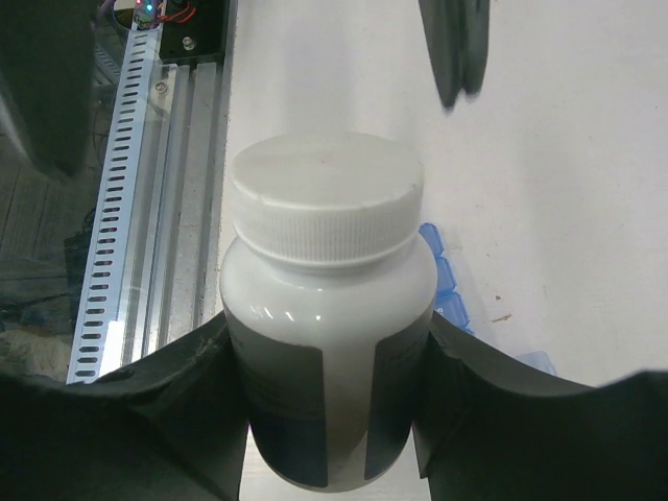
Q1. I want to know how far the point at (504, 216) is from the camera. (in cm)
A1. 33.7 centimeters

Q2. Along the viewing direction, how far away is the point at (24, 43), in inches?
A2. 3.5 inches

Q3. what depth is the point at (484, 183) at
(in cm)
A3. 34.8 centimeters

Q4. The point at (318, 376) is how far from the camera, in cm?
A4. 8.7 centimeters

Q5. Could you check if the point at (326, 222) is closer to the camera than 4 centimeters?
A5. No

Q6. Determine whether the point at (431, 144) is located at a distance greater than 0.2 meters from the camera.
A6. Yes

